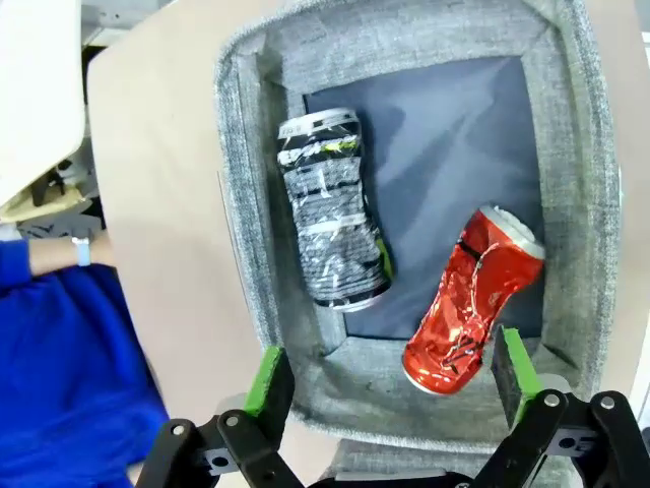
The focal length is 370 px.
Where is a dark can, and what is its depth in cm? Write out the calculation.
Position in the image: (332, 209)
Edges: (311, 113), (357, 310)
Span in pixels = √((357 − 311)² + (310 − 113)²) = 202 px
True span ≈ 13.4 cm
Distance from the camera = focal length × true span ÷ span in pixels = 370 × 13.4 ÷ 202 = 24.5 cm
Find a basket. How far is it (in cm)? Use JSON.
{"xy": [589, 203], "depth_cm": 15.7}
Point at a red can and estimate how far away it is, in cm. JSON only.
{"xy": [469, 301], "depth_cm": 21.6}
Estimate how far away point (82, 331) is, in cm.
45.6
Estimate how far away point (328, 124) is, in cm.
22.4
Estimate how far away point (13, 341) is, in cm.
37.4
